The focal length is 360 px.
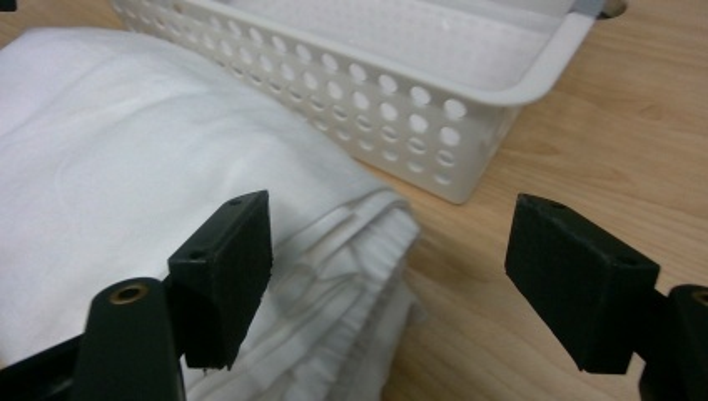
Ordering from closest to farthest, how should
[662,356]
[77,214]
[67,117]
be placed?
[662,356] < [77,214] < [67,117]

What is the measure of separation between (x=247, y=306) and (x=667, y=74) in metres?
0.301

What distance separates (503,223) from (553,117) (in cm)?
8.8

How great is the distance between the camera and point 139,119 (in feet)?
0.480

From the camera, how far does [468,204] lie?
198 mm

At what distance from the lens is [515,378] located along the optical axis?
15.0cm

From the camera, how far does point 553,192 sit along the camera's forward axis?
0.197 metres

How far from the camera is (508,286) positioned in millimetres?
172

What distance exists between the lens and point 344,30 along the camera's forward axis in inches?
11.52

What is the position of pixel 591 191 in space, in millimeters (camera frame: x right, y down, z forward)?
(130, -5, 196)

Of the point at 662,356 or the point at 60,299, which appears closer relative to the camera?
the point at 662,356

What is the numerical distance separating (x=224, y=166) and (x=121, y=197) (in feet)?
0.132

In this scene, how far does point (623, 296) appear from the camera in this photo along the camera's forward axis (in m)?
0.065

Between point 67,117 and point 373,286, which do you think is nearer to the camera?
point 373,286

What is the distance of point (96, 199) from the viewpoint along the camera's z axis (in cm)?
13.4

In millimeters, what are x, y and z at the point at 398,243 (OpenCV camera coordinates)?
(16, 15, 128)

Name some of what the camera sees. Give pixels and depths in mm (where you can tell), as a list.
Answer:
- cloth (126, 167): 137 mm
- basket (466, 82)

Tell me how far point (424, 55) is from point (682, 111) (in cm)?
16.4
